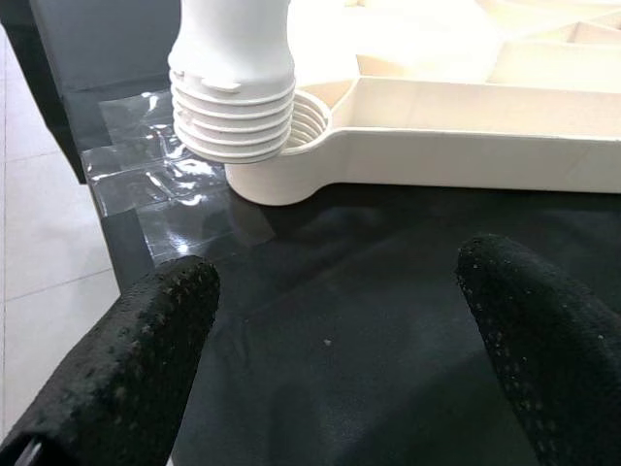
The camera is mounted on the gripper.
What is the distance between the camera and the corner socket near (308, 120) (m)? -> 0.192 meters
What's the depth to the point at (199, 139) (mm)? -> 154 millimeters
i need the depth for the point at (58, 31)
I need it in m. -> 0.279 meters
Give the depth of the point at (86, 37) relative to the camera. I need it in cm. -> 27.8 centimeters
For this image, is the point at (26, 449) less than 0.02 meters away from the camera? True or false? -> false
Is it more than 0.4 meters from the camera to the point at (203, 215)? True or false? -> false
